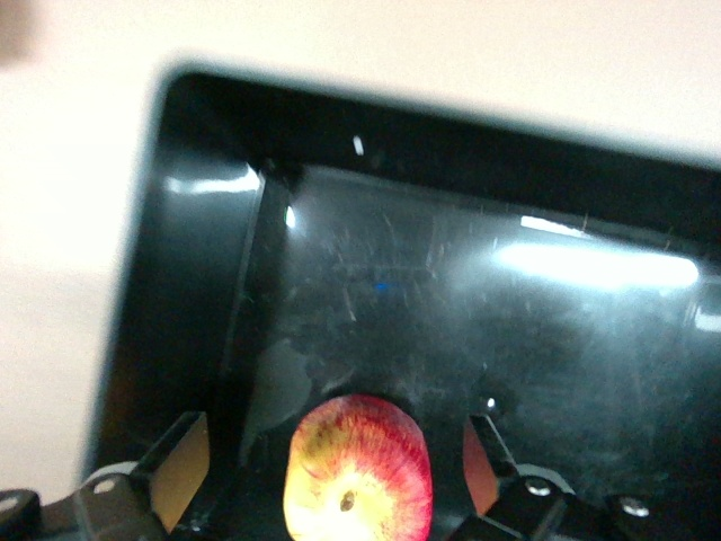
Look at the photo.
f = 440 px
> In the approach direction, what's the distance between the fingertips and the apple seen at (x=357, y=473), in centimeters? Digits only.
0.9
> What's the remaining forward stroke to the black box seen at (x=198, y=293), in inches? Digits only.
1.7
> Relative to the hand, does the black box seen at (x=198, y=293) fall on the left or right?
left
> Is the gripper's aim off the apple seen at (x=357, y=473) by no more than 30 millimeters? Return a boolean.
true
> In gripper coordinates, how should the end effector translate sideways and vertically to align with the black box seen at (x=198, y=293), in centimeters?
left by 6.7, up by 5.0
